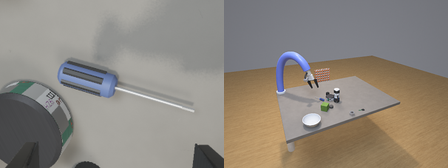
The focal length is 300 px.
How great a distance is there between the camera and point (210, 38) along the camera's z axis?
0.741 ft

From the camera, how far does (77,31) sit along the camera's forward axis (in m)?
0.250

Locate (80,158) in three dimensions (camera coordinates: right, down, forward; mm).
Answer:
(-32, 77, 306)

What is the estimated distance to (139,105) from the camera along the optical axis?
0.264m

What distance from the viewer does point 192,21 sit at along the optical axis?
22.4cm

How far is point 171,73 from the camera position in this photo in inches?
9.63

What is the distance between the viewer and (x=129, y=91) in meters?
0.247

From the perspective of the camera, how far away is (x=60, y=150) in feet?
0.876

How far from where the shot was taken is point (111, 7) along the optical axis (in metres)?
0.235

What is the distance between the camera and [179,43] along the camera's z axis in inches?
9.17
